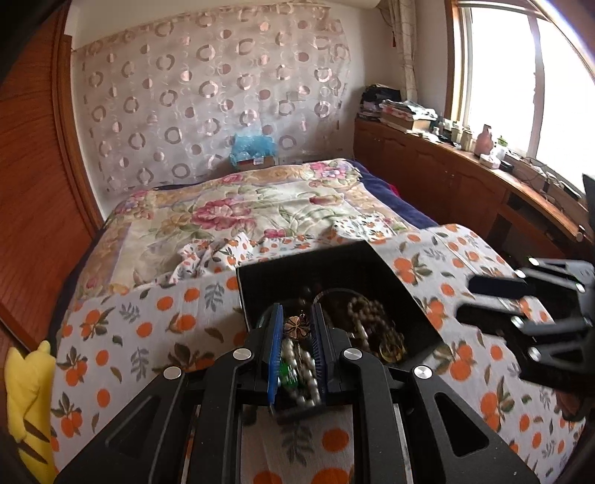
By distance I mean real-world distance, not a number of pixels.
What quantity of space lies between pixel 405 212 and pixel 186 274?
2.933ft

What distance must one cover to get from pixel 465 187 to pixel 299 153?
1.39 metres

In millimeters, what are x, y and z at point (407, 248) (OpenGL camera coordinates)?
(155, 6, -294)

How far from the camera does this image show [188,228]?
0.85 meters

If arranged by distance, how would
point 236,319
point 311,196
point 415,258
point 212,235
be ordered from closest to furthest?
point 236,319, point 415,258, point 212,235, point 311,196

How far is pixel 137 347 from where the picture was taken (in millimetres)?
179

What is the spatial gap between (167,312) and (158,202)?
1032 millimetres

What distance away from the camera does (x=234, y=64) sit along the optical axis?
1.26m

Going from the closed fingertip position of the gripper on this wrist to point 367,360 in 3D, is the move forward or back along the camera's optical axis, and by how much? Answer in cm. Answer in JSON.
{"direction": "back", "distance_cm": 5.5}

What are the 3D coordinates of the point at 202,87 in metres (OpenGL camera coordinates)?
(-0.722, 1.264, -1.299)

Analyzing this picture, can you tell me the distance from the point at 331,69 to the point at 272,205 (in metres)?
1.50

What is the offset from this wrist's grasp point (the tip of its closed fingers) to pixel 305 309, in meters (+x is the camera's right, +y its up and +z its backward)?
(0.008, -0.017, -0.079)

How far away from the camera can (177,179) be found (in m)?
1.69

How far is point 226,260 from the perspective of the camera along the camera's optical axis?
57.9 cm

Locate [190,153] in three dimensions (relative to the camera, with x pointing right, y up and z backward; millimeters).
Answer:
(-871, 816, -1596)

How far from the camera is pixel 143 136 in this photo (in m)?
1.34

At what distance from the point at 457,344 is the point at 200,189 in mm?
1227

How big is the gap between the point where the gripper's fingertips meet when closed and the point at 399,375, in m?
0.07

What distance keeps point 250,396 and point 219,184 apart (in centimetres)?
121.1

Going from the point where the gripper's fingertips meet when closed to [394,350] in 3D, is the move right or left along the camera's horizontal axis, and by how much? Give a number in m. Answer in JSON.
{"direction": "right", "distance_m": 0.078}

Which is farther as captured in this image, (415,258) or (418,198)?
(418,198)

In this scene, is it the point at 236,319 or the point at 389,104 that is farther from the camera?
the point at 389,104

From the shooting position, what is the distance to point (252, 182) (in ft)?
3.74

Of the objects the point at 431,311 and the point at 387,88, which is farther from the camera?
the point at 387,88

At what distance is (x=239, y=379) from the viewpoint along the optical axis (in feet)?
0.23

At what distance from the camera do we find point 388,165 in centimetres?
165.9

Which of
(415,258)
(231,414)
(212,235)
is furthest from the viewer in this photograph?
(212,235)
